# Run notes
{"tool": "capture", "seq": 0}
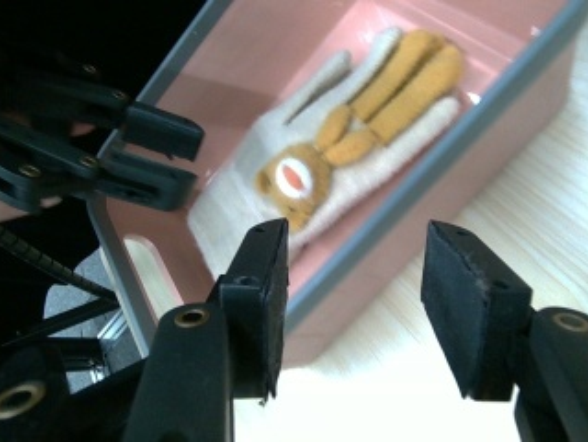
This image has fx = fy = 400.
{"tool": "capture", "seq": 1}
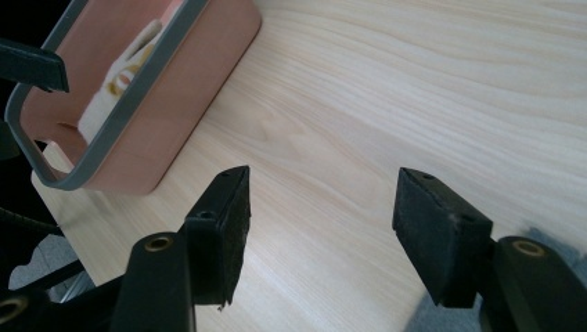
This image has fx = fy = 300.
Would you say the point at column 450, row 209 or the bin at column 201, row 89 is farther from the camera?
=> bin at column 201, row 89
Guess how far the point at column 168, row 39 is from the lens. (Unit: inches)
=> 9.8
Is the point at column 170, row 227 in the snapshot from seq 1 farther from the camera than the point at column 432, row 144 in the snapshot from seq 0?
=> yes
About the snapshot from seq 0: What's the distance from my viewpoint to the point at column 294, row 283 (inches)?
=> 10.6
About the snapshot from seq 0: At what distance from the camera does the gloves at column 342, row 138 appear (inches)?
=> 9.0
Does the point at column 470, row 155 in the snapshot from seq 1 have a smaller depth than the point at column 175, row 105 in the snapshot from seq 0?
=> yes
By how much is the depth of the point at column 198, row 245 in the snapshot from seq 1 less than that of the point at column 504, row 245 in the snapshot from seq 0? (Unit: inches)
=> 5.5
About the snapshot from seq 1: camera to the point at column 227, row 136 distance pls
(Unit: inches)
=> 12.1
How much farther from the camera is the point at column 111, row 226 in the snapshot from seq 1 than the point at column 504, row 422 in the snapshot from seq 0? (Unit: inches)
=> 6.2
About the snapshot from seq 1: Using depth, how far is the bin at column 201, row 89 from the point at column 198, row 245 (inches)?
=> 10.5
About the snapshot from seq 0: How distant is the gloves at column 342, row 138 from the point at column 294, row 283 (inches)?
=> 4.0
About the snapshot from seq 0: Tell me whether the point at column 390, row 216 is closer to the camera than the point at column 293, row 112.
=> yes
